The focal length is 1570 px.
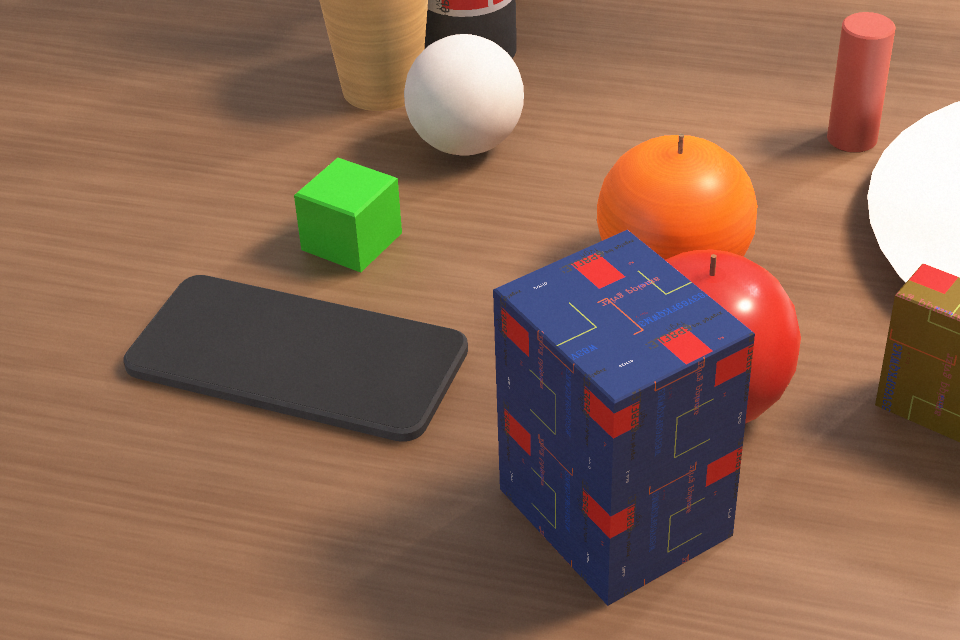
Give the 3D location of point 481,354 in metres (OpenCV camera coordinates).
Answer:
(0.001, 0.017, 0.762)

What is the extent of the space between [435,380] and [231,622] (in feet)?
0.513

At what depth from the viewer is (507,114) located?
0.856m

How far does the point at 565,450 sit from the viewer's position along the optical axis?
0.619 meters

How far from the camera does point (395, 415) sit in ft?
2.362

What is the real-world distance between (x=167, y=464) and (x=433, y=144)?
25.4 cm

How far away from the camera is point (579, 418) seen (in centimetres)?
59.7

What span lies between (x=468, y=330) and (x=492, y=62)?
0.163 metres

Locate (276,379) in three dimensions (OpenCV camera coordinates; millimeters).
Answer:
(-96, 28, 741)

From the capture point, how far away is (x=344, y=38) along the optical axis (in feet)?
2.932

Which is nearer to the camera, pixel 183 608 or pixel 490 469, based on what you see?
pixel 183 608

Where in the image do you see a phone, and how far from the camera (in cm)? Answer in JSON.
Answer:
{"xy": [299, 356], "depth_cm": 75.3}

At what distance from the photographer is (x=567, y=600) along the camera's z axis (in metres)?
0.646

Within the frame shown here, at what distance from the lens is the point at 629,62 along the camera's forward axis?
958mm

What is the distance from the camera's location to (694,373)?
58.6cm

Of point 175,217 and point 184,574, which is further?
point 175,217

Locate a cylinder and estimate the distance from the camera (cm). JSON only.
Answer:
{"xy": [860, 81], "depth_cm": 84.8}

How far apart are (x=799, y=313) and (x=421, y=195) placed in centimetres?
21.8

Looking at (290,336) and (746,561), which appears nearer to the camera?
(746,561)
